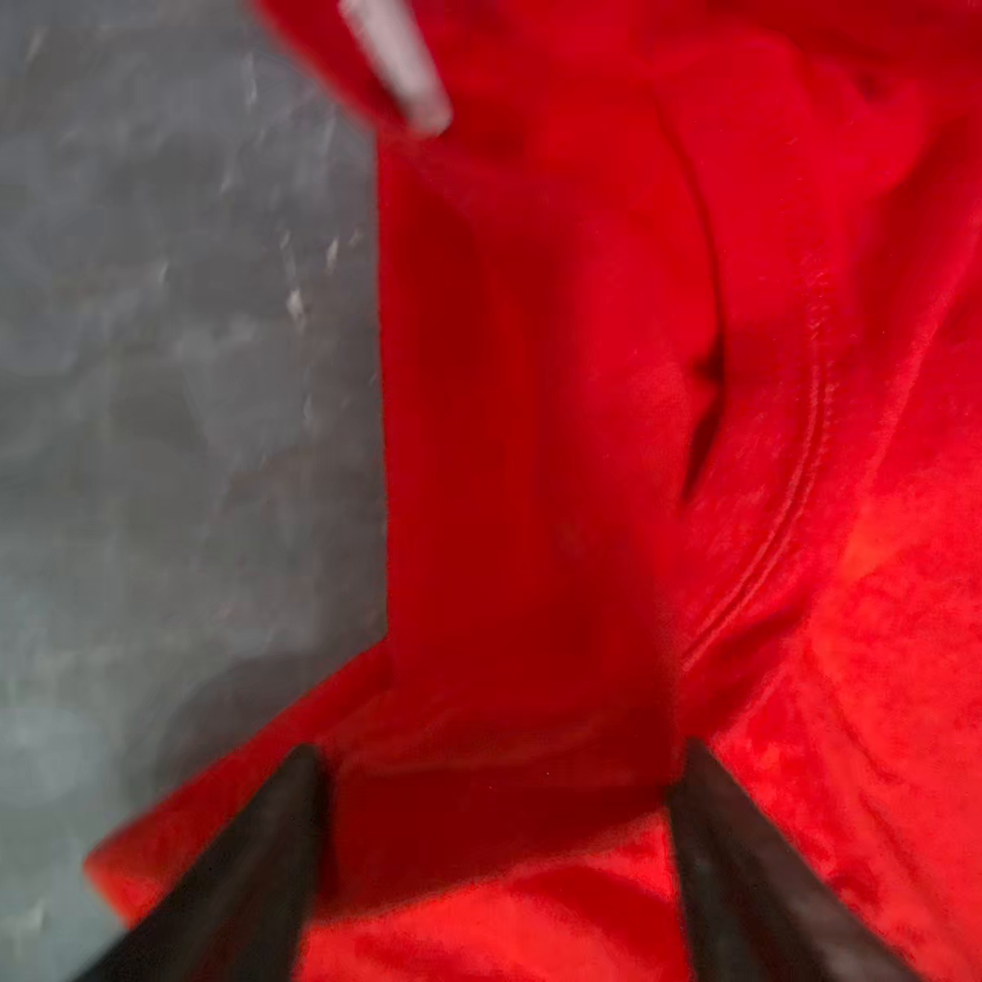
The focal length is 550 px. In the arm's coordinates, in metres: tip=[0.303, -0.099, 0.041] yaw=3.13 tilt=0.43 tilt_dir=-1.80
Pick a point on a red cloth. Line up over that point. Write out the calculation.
Red cloth: at (832, 281)
Spot straight below the gripper: (477, 699)
Error right in the image ≈ 0.065 m
Error up in the image ≈ 0.084 m
Image right, in the arm's axes = (cos(yaw), sin(yaw)) = (cos(3.13), sin(3.13)) = (-1.000, 0.012)
Image up, in the arm's axes = (-sin(yaw), cos(yaw)) = (-0.012, -1.000)
Move = error right * image right + error up * image up = 0.065 * (-1.000, 0.012) + 0.084 * (-0.012, -1.000) = (-0.066, -0.083) m
Target = tip + move = (0.303, -0.099) + (-0.066, -0.083) = (0.237, -0.182) m
Distance to move = sqrt((-0.066)^2 + (-0.083)^2) = 0.106 m
Lined up before moving (within 0.02 m)? 0.106 >= 0.02, so no
